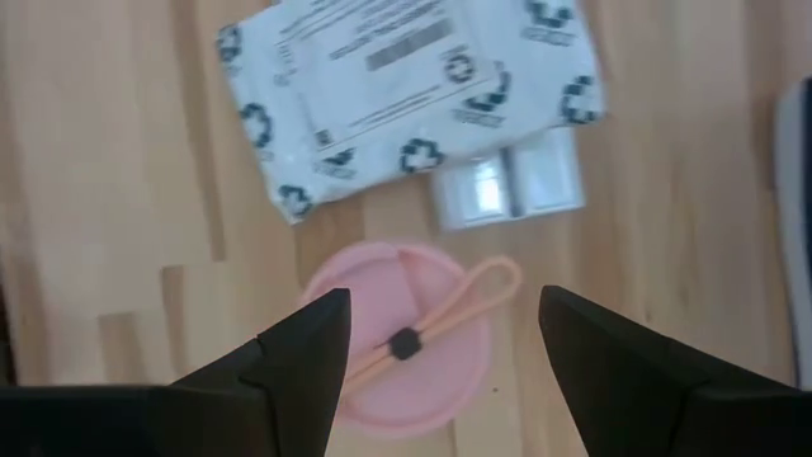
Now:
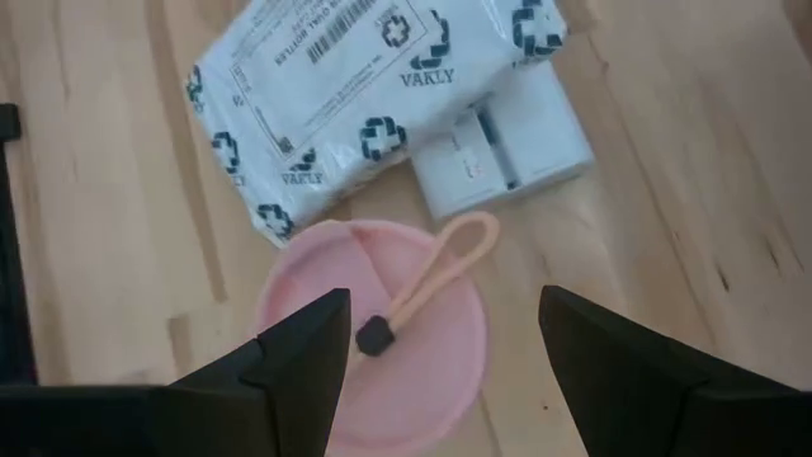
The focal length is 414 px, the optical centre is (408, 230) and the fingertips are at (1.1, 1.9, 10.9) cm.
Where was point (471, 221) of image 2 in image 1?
[499, 264]
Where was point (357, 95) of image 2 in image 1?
[407, 114]
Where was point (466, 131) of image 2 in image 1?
[488, 158]
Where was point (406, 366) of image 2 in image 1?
[425, 369]
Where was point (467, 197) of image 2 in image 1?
[477, 218]
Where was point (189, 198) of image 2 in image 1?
[196, 150]
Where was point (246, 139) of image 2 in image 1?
[282, 119]
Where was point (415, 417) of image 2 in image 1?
[424, 407]
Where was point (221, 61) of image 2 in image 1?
[267, 33]
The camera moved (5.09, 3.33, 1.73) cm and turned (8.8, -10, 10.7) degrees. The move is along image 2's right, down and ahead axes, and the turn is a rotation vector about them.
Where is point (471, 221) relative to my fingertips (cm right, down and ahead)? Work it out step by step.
In image 1: (499, 264)
Lens distortion: small
Corrected for the turn = (499, 264) rotated by (-8.8, 10, -10.7) degrees = (593, 307)
Shift in x = 593 - 471 = 122 px
Pixels from centre = 593 - 408 = 185 px
Depth = (focal length × move right - pixels from centre × move ahead) / shift = (414 × 5.09 - 185 × 1.73) / 122 = (2107.26 - 320.05) / 122 = 1787.21 / 122 = 14.6 cm
Right of the camera = (x - centre x) × depth / focal length = (471 - 408) × 14.6 / 414 = 2.2 cm
Down from the camera = (y - centre y) × depth / focal length = (221 - 230) × 14.6 / 414 = -0.3 cm
From the fingertips = (right, down, depth) - fingertips = (2.2, -0.3, 14.6) - (1.1, 1.9, 10.9) = (1.1, -2.2, 3.7) cm
Would the fingertips close on that exact spot? no
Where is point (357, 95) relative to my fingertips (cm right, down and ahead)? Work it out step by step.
In image 1: (407, 114)
Lens distortion: small
Corrected for the turn = (407, 114) rotated by (-8.8, 10, -10.7) degrees = (463, 175)
Shift in x = 463 - 357 = 106 px
Pixels from centre = 463 - 408 = 55 px
Depth = (focal length × move right - pixels from centre × move ahead) / shift = (414 × 5.09 - 55 × 1.73) / 106 = (2107.26 - 95.15) / 106 = 2012.11 / 106 = 19.0 cm
Right of the camera = (x - centre x) × depth / focal length = (357 - 408) × 19.0 / 414 = -2.3 cm
Down from the camera = (y - centre y) × depth / focal length = (95 - 230) × 19.0 / 414 = -6.2 cm
From the fingertips = (right, down, depth) - fingertips = (-2.3, -6.2, 19.0) - (1.1, 1.9, 10.9) = (-3.4, -8.1, 8.1) cm
Would the fingertips close on that exact spot? no
